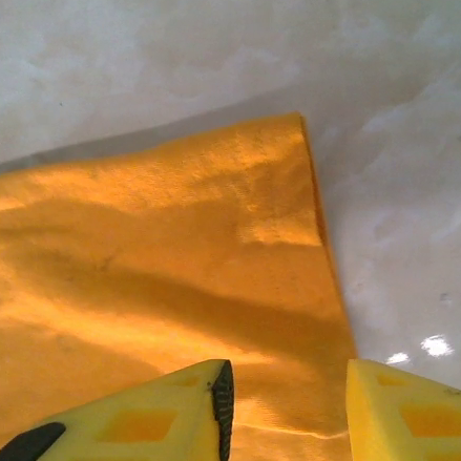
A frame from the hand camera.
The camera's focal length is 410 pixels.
Question: I need to center on the orange cloth at (140, 251). Shift left or right?
Answer: Left

Question: Estimate depth: the orange cloth at (140, 251).
Answer: 15cm

